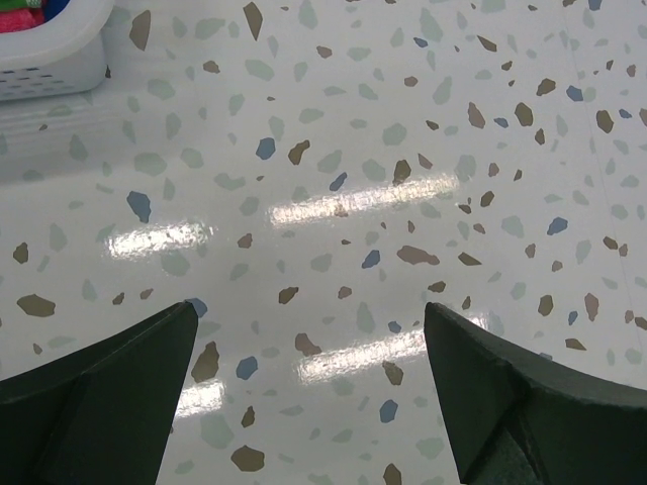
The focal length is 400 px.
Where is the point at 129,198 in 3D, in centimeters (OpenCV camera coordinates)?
(-12.7, -3.0, 24.8)

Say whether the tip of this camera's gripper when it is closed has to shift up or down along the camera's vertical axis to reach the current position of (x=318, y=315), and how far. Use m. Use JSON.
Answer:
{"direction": "down", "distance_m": 0.022}

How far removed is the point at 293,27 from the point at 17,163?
19.8 centimetres

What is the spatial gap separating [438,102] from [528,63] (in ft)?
0.28

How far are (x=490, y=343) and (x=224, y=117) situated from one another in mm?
224

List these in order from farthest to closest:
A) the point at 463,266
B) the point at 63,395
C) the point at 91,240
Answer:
the point at 463,266 → the point at 91,240 → the point at 63,395

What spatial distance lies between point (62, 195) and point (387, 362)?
0.23 metres

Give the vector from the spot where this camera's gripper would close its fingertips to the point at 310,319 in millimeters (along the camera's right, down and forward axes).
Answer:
(-5, 25, 114)

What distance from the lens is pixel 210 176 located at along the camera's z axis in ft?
0.85

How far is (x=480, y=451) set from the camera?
0.10m

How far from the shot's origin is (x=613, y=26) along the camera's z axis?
1.041ft

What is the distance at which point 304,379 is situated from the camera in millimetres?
259

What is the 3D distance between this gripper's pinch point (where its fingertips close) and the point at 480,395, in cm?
7.0

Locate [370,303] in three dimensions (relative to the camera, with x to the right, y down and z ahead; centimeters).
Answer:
(2.8, 4.0, 27.0)

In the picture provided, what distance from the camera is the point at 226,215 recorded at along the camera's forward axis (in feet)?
0.85

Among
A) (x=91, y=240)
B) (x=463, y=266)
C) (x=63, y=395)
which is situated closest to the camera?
(x=63, y=395)

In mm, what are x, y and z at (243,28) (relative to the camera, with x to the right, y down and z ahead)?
(-60, -149, 268)

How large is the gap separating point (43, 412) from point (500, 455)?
0.299 ft

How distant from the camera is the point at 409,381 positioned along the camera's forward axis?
0.27 metres

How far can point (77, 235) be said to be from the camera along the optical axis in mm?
242

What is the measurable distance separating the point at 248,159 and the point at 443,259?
0.15 m

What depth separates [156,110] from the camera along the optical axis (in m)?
0.26

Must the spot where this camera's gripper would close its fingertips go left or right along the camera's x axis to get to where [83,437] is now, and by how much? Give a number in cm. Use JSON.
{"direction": "left", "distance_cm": 4.3}

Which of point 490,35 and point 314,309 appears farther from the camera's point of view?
point 490,35

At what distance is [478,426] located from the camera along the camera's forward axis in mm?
98

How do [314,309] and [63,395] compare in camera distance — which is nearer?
[63,395]
